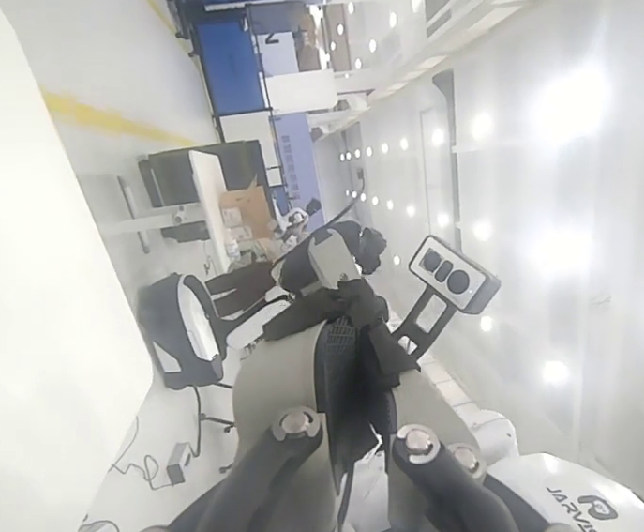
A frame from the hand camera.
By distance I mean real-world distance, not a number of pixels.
> Let me check the distance from the spot at pixel <166, 387> to the spot at pixel <93, 331>.
~2.32 m
> Estimate the distance from the camera to the spot at pixel <360, 104>.
~7.44 m
> How far is the spot at pixel <599, 55> from where the picture was taken?
~4.28 m
> Determine whether the spot at pixel <493, 41> is positioned at a distance of less than 4 m from the camera.
no
> The spot at pixel <319, 123> is how far from the camera?
~7.32 m
> distance from camera to the spot at pixel <166, 387>?
~2.76 m
> Please report the distance between the lens and the spot at pixel <82, 0>.
~3.28 m
